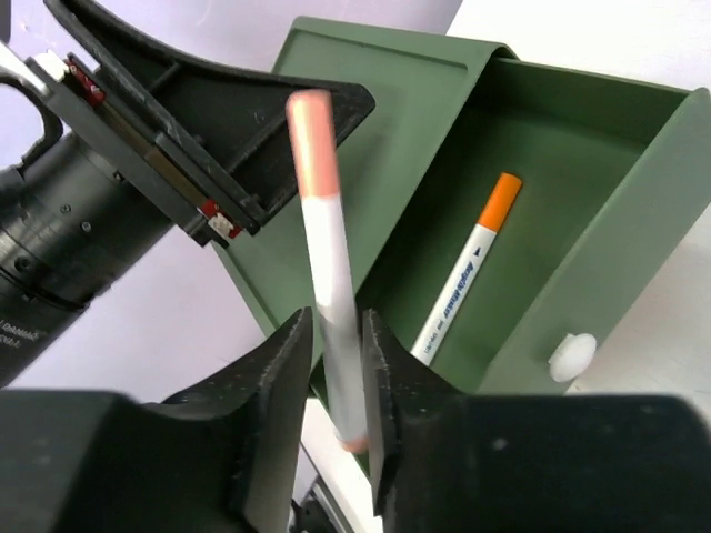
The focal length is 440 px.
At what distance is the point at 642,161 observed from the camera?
13.6 cm

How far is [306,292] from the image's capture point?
241 millimetres

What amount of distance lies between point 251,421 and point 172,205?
0.123 meters

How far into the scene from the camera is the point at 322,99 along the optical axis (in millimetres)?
132

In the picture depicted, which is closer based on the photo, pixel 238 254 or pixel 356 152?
pixel 356 152

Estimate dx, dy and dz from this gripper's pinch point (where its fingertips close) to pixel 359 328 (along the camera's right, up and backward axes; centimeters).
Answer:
(0.8, -0.5, -1.9)

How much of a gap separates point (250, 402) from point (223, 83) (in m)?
0.143

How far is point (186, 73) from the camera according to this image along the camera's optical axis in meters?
0.166

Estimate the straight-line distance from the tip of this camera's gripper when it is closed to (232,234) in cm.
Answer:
6.4

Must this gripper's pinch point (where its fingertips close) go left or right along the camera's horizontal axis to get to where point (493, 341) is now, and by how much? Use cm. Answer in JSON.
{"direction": "right", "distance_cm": 7.8}

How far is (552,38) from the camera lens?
1.350 feet

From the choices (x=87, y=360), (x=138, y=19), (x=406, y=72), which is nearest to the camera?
(x=406, y=72)

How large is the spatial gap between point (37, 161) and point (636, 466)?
21.7 cm

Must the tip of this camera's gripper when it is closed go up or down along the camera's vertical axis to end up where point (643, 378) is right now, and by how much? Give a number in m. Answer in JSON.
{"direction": "down", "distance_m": 0.056}

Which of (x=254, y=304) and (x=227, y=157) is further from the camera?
(x=254, y=304)

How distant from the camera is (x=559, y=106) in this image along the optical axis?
0.193 metres

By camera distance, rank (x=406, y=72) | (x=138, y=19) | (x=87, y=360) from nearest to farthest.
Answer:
1. (x=406, y=72)
2. (x=138, y=19)
3. (x=87, y=360)

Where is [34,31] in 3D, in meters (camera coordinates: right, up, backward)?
(-0.278, 0.210, -0.374)

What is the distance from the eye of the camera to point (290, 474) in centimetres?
11.2

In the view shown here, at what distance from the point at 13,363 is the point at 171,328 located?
408 millimetres

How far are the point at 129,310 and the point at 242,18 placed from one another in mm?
360

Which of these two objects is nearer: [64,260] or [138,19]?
[64,260]

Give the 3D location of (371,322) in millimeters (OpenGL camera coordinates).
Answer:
(5, -15, -129)

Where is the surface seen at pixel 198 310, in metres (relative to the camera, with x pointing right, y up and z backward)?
(-0.211, -0.050, -0.581)

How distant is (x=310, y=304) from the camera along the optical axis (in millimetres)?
236

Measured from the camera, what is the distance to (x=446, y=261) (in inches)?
9.87
